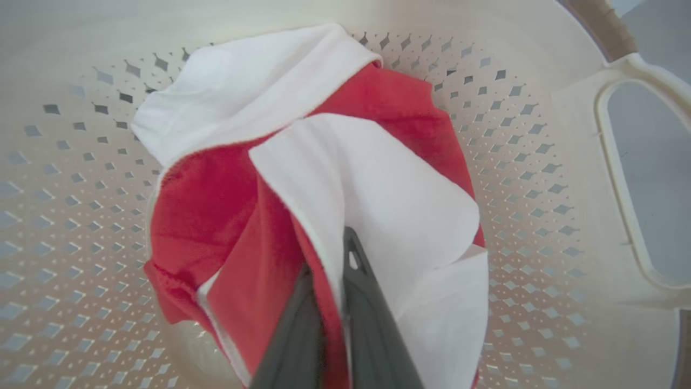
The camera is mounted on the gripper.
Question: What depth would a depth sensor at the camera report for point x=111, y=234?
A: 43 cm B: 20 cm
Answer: B

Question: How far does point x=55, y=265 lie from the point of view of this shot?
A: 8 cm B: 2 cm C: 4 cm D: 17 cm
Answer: D

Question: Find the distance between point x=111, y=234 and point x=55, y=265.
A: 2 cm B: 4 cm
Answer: B

